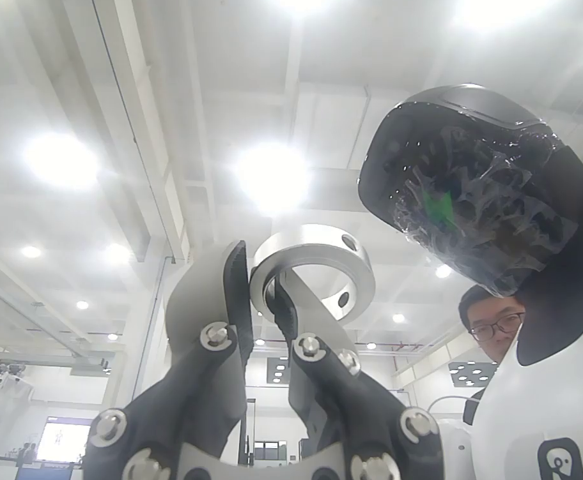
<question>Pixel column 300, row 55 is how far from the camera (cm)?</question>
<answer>244 centimetres</answer>
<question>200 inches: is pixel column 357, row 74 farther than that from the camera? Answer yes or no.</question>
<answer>no</answer>
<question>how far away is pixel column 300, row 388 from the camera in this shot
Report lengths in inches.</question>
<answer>3 inches</answer>
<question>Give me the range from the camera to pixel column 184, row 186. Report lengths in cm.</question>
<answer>320 centimetres</answer>
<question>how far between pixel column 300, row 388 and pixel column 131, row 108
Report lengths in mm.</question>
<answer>2694 millimetres</answer>
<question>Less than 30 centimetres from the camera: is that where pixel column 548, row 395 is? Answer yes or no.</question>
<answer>yes</answer>
